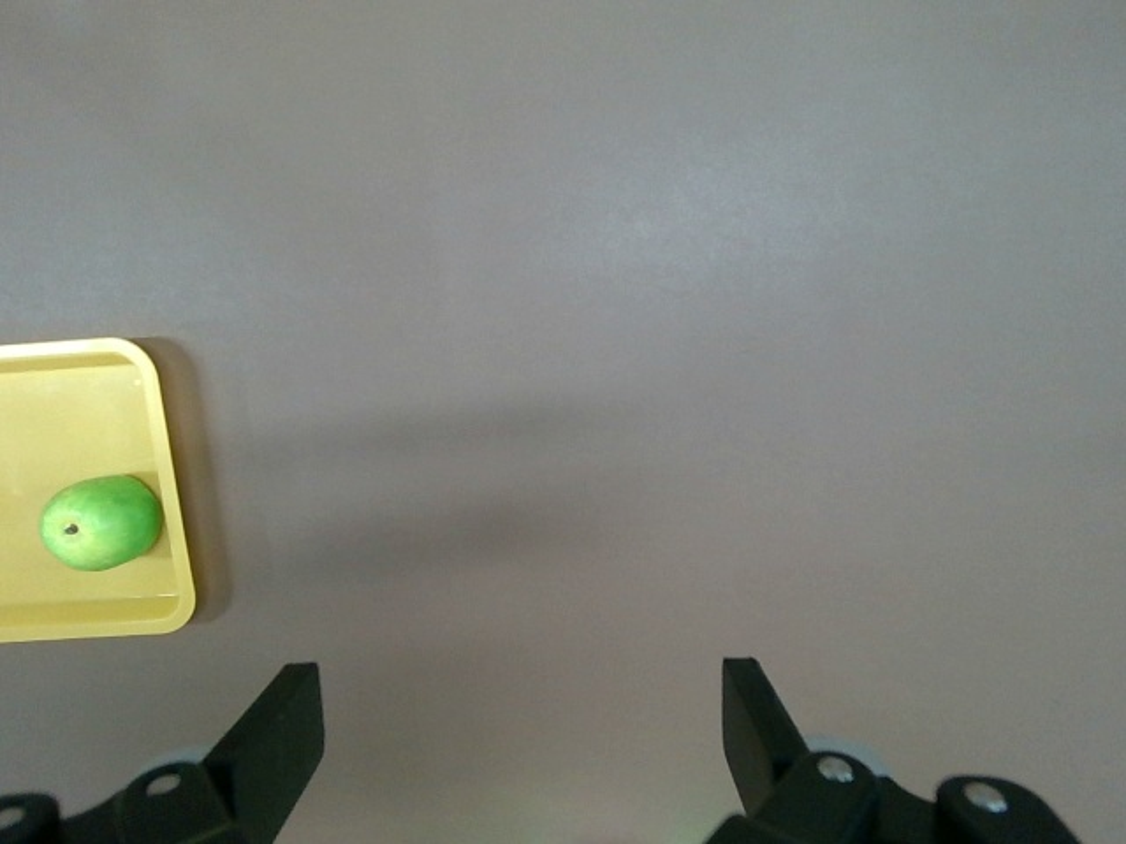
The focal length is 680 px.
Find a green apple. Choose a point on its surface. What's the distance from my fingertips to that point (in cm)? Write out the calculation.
Where the fingertips would meet: pixel (522, 672), depth ≈ 16.4 cm
Green apple: pixel (99, 523), depth ≈ 55.3 cm
Forward = object depth - fingertip depth = 55.3 - 16.4 = 38.9 cm
Right of the fingertips ≈ -37.3 cm
Down from the fingertips ≈ 2.1 cm
Total distance = sqrt(forward^2 + right^2 + down^2) = sqrt(38.9^2 + (-37.3)^2 + 2.1^2) = 53.9 cm
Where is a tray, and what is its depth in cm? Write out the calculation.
Position in the image: (80, 400)
Edge pixels: (82, 341), (98, 634)
Apparent size = sqrt((98 - 82)^2 + (634 - 341)^2) = 293 px
Actual size ≈ 26.2 cm
Depth = focal length * actual size / apparent size = 680 * 26.2 / 293 = 60.8 cm
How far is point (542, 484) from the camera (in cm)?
59.5
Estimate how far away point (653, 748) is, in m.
0.64
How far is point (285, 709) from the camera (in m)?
0.13
